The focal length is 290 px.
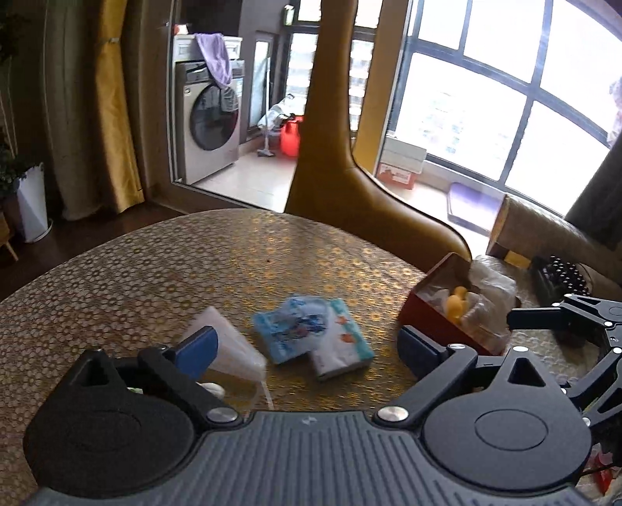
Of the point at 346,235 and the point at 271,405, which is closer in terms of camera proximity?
the point at 271,405

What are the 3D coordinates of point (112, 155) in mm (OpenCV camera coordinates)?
(-995, -525, 1176)

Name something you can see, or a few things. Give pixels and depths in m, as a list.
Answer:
- blue packet (290,327): 0.392 m
- white face mask (228,345): 0.353 m
- red box (435,315): 0.392 m
- tan leather chair (347,157): 0.831 m
- white-and-teal tissue pack (342,346): 0.375 m
- patterned table (156,265): 0.476 m

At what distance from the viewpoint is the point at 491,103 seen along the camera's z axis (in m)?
1.781

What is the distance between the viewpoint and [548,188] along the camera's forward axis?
1877 mm

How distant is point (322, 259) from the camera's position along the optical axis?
55.0 centimetres

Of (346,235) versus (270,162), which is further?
(270,162)

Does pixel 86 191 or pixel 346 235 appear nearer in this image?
pixel 346 235

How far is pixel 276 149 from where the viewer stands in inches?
97.24

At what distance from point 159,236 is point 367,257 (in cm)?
42.3

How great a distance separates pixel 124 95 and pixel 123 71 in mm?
134

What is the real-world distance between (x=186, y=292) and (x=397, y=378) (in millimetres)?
348

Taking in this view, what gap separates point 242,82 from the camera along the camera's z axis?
6.034 feet

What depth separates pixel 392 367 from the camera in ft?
1.250

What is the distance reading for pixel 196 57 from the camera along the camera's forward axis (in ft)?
4.342

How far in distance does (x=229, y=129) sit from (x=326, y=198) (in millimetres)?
1430

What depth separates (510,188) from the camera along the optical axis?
2.079 m

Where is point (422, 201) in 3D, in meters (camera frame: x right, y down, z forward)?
(0.885, -0.440, 2.098)
